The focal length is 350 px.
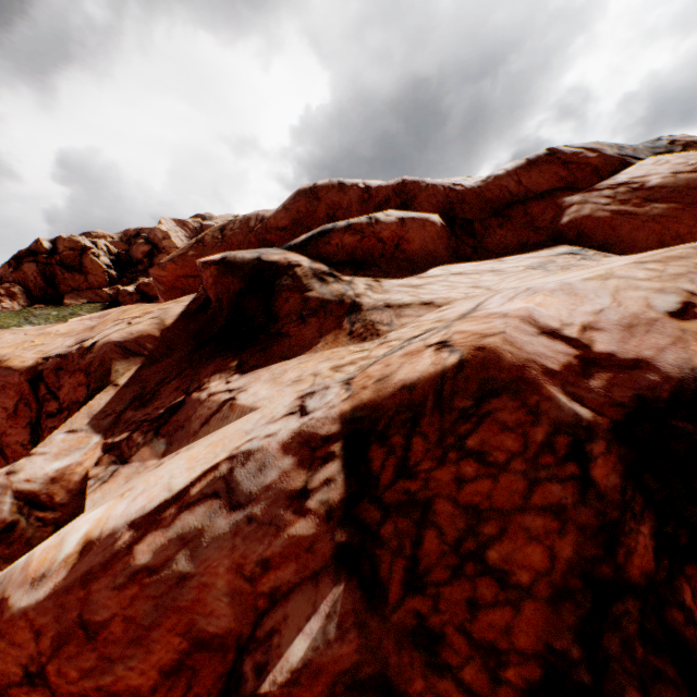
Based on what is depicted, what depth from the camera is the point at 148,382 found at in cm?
1268

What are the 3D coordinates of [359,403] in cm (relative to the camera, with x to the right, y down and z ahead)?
(20, 95, 600)

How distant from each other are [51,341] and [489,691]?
67.6ft

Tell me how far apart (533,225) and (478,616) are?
624 inches

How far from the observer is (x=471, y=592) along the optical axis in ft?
12.9

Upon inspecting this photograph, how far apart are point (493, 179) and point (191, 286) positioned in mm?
19077

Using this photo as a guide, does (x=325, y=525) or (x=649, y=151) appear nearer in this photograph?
(x=325, y=525)

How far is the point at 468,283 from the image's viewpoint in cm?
1116

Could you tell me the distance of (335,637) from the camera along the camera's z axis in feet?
13.5

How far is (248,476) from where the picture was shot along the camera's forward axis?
548cm

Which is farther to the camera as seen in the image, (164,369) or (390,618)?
(164,369)

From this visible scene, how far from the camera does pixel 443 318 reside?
8.13 meters

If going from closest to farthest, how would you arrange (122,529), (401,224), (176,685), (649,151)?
1. (176,685)
2. (122,529)
3. (401,224)
4. (649,151)

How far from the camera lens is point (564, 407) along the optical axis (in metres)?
4.21

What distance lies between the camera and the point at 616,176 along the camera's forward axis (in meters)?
15.6

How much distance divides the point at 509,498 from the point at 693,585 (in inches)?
89.0

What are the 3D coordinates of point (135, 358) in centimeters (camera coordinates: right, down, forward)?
(-834, 41, 1366)

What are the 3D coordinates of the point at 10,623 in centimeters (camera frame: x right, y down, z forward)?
(-448, 364, 462)

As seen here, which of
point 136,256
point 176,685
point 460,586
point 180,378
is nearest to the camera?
point 460,586

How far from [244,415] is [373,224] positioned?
1025 centimetres

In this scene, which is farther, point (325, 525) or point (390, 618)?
point (325, 525)

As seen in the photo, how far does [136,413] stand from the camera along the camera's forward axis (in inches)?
448

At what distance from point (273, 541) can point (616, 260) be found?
9700 mm
